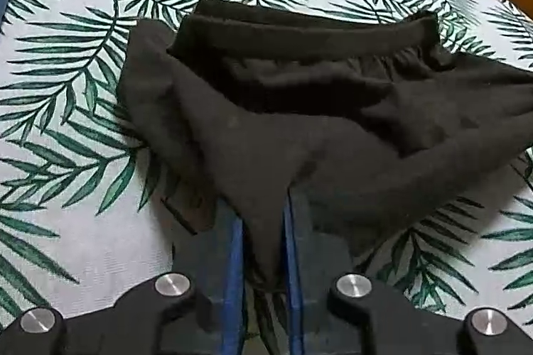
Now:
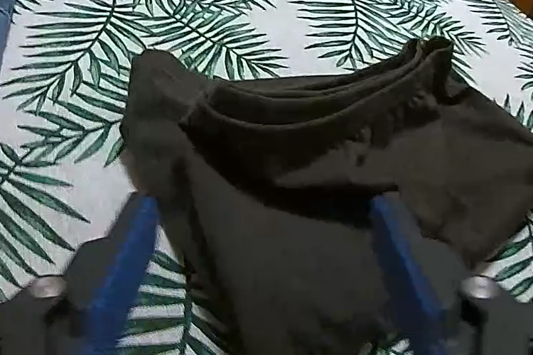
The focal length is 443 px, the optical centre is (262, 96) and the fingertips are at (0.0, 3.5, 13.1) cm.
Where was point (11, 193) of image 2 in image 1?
out of view
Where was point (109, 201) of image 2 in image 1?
[102, 257]
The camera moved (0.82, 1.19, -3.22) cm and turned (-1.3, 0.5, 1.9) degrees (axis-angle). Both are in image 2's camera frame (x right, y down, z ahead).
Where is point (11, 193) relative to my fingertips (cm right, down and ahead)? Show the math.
Same point in image 1: out of view, so can't triangulate
Depth by eye ≈ 16.7 cm
Right of the camera ≈ -11.0 cm
Down from the camera ≈ 4.2 cm
From the fingertips = (right, down, depth) - fingertips = (-11.0, 4.2, 16.7) - (0.0, 3.5, 13.1) = (-11.0, 0.7, 3.6) cm
Is that point where the fingertips would close? no
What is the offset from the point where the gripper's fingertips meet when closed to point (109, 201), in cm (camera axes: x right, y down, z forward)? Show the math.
Same point in image 1: (102, 257)
Lens distortion: too large to triangulate
Depth by eye ≈ 17.5 cm
Right of the camera ≈ -6.4 cm
Down from the camera ≈ 4.4 cm
From the fingertips = (right, down, depth) - fingertips = (-6.4, 4.4, 17.5) - (0.0, 3.5, 13.1) = (-6.4, 0.9, 4.4) cm
Is that point where the fingertips would close? no
